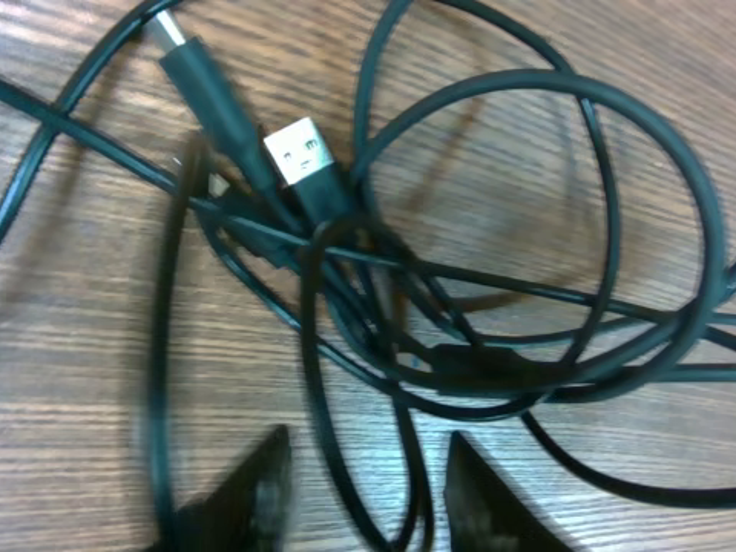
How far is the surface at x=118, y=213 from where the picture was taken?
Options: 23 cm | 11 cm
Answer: 11 cm
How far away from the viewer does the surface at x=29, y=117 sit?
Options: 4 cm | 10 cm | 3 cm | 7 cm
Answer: 10 cm
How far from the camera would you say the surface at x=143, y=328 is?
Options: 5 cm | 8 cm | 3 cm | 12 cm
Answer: 12 cm
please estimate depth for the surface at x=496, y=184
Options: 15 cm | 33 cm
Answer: 15 cm
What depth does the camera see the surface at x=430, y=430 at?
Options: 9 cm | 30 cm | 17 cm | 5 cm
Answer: 17 cm
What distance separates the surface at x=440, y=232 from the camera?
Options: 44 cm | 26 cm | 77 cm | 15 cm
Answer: 15 cm
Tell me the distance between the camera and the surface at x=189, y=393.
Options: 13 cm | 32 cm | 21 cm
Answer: 13 cm
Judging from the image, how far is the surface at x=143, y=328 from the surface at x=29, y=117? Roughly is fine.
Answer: 5 cm
